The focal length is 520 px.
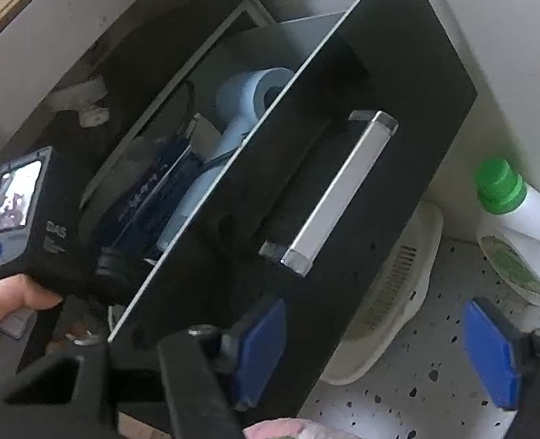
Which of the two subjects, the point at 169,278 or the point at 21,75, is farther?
the point at 21,75

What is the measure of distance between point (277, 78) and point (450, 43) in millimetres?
200

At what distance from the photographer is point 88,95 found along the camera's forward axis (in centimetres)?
65.7

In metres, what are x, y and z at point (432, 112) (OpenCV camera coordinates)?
(0.151, -0.100, 0.465)

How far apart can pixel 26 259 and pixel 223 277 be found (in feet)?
0.442

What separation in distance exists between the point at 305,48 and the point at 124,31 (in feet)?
1.643

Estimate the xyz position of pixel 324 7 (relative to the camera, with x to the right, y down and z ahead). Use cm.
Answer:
(5.8, -25.1, 58.1)

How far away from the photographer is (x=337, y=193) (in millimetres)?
371

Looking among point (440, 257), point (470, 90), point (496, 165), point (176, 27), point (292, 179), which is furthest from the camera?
point (440, 257)

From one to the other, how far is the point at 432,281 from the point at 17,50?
2.421ft

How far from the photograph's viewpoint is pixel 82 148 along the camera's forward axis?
57.2cm

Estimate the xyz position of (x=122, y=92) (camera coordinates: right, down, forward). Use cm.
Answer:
(-19.1, -15.4, 62.8)

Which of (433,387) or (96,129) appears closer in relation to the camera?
(96,129)

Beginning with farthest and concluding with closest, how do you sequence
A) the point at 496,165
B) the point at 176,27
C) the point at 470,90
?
1. the point at 176,27
2. the point at 496,165
3. the point at 470,90

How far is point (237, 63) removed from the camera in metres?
0.618

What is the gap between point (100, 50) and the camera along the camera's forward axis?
3.037 ft

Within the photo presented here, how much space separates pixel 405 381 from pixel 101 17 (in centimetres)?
68.2

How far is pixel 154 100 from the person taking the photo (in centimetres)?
56.2

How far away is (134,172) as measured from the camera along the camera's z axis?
1.978 ft

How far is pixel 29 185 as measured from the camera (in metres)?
0.307

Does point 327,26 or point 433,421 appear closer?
point 327,26

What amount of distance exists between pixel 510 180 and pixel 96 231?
49.9 centimetres

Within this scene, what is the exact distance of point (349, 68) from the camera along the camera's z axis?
15.63 inches
